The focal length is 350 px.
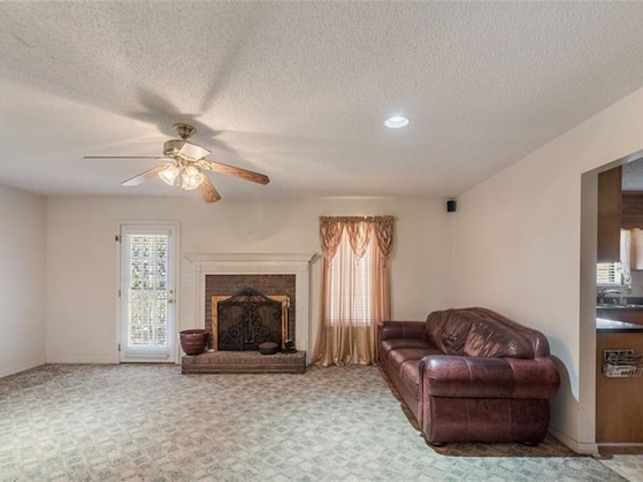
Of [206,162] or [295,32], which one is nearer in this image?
[295,32]

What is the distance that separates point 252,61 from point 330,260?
377 centimetres

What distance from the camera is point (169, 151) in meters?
2.45

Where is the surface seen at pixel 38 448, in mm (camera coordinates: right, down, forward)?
(-2225, 1629, 2802)

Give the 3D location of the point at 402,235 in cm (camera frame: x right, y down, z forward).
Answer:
(123, -9, 542)

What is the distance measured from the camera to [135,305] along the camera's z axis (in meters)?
5.37

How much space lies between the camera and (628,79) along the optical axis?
1953 mm

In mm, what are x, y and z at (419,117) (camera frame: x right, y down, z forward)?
(674, -847, 2440)

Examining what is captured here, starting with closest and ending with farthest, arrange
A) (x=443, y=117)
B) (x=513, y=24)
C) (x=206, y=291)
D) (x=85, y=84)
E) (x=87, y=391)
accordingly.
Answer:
(x=513, y=24), (x=85, y=84), (x=443, y=117), (x=87, y=391), (x=206, y=291)

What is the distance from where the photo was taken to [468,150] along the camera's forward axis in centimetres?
315

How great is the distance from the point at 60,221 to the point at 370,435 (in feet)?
17.4

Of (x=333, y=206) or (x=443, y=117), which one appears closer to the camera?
(x=443, y=117)

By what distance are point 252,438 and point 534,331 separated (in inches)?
99.4

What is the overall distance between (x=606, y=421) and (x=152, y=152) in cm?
441

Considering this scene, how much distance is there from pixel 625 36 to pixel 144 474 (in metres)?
3.71

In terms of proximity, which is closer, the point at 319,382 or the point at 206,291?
the point at 319,382

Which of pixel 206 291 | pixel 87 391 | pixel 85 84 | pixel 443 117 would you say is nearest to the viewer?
pixel 85 84

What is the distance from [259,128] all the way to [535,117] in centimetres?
195

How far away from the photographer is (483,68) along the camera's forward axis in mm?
1815

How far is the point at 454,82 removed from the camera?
1957 mm

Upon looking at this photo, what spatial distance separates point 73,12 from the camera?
142 cm

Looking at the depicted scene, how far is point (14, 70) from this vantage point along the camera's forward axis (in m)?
1.86

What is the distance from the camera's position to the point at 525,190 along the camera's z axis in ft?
11.2
